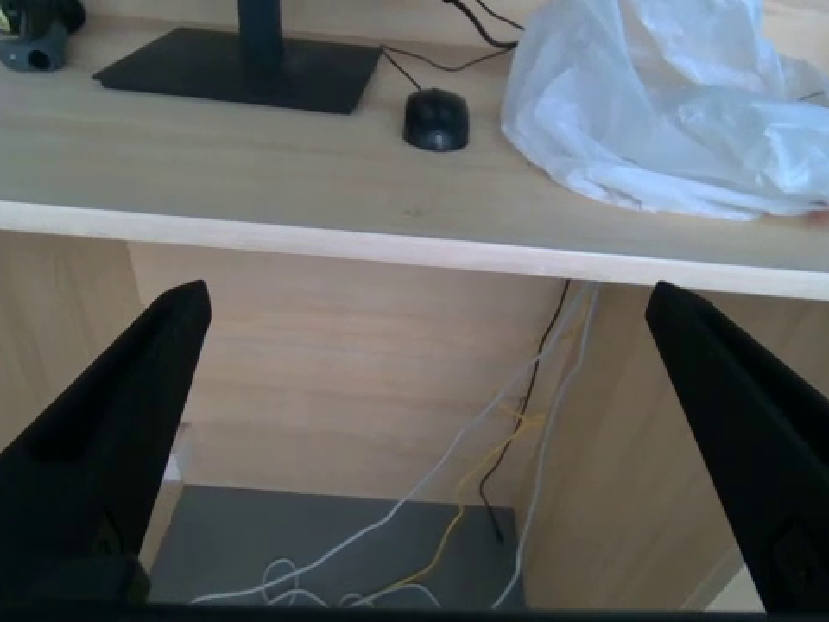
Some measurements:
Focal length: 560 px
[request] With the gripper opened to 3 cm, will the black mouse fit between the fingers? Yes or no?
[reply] no
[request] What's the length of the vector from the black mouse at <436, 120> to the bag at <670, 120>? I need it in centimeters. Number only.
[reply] 15.5
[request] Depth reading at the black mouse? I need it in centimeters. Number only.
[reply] 40.1
